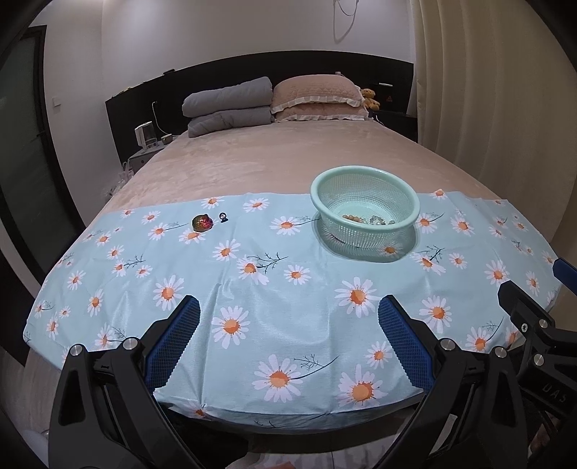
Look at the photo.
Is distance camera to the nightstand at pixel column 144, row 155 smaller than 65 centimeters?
Nope.

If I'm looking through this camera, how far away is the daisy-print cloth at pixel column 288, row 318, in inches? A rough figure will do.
Seen from the camera, the daisy-print cloth at pixel column 288, row 318 lies at a depth of 11 inches.

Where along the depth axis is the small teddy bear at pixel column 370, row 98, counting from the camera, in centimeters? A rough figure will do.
Measured from the camera, the small teddy bear at pixel column 370, row 98 is 158 centimeters away.

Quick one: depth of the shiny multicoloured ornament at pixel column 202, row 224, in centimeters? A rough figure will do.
The depth of the shiny multicoloured ornament at pixel column 202, row 224 is 46 centimeters.

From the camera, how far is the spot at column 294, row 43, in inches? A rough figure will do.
In this image, the depth of the spot at column 294, row 43 is roughly 54 inches.

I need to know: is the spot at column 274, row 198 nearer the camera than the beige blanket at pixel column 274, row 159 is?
Yep.

